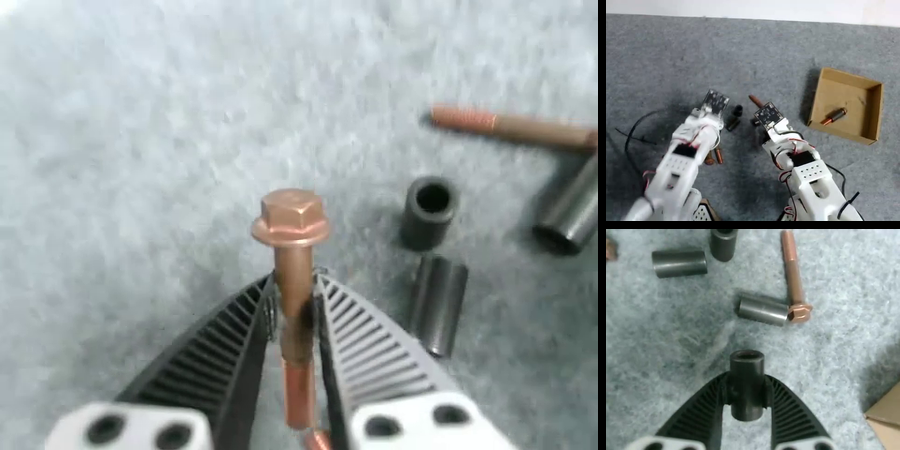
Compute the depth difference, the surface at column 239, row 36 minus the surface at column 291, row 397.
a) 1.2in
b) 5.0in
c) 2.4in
b
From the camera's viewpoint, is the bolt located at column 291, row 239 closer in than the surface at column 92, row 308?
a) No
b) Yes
b
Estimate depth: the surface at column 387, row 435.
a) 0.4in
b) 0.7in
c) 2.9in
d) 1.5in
c
